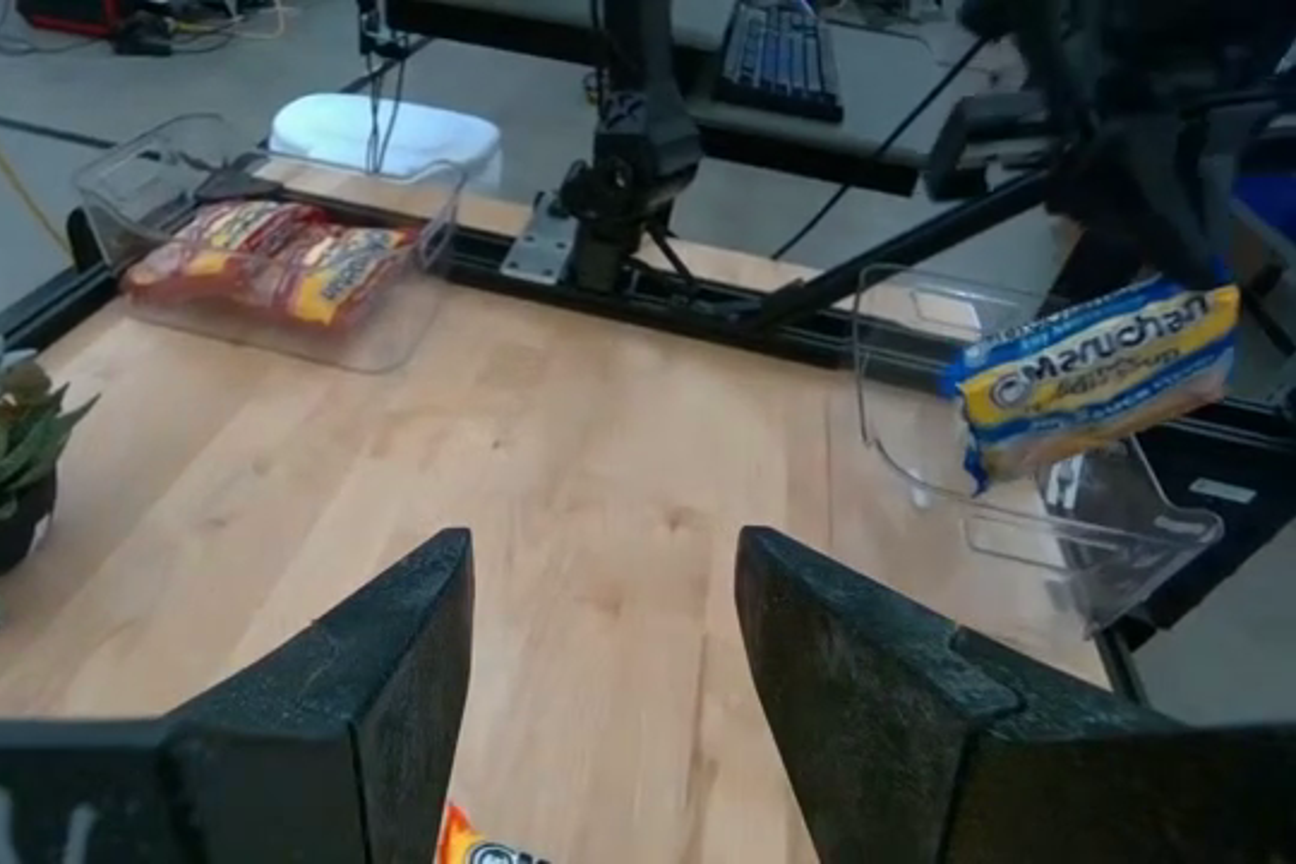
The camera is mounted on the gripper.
<question>What's the actual width across the blue-and-yellow noodle packet at (x=1098, y=373)?
A. 0.26 meters B. 0.06 meters C. 0.16 meters D. 0.10 meters</question>
<answer>B.</answer>
<question>In this picture, how far from the camera is the blue-and-yellow noodle packet at (x=1098, y=373)?
A. 0.80 meters B. 0.52 meters C. 0.34 meters D. 1.22 meters</question>
<answer>C.</answer>
